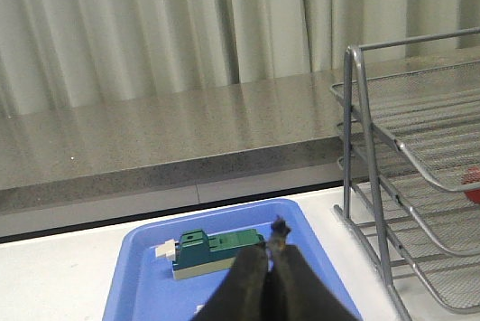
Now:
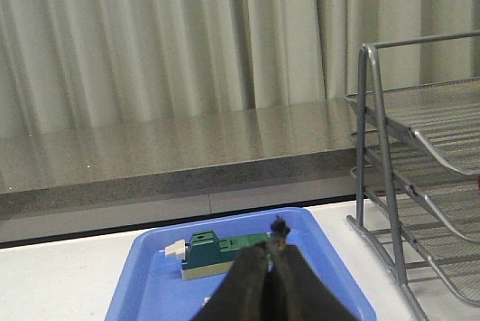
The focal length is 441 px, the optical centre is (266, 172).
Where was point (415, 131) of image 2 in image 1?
[400, 144]
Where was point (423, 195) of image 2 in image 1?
[408, 207]
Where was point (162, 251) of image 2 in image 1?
[153, 249]
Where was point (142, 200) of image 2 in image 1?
[129, 193]
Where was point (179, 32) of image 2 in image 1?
[157, 6]
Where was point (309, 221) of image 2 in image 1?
[297, 213]
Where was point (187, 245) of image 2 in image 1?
[177, 245]
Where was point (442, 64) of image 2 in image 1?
[428, 34]
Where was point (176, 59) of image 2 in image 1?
[156, 34]
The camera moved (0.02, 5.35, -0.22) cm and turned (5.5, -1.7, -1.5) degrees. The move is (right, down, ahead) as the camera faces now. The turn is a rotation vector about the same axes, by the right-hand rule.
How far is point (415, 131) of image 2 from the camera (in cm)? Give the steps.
Same point in image 1: (400, 144)
Lens distortion: small
Corrected for the turn = (400, 144) rotated by (-5.5, 1.7, 1.5) degrees = (414, 190)
Shift in y = 190 − 131 = 59 px
Pixels from centre = 190 − 172 = 18 px
Depth = (focal length × move down − pixels from centre × move ahead) / shift = (441 × 5.35 − 18 × (-0.22)) / 59 = (2359.35 − (-3.96)) / 59 = 2363.31 / 59 = 40.1 cm
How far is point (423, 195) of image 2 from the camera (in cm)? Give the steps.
Same point in image 1: (408, 207)
Lens distortion: small
Corrected for the turn = (408, 207) rotated by (-5.5, 1.7, 1.5) degrees = (423, 255)
Shift in y = 255 − 195 = 60 px
Pixels from centre = 255 − 172 = 83 px
Depth = (focal length × move down − pixels from centre × move ahead) / shift = (441 × 5.35 − 83 × (-0.22)) / 60 = (2359.35 − (-18.26)) / 60 = 2377.61 / 60 = 39.6 cm
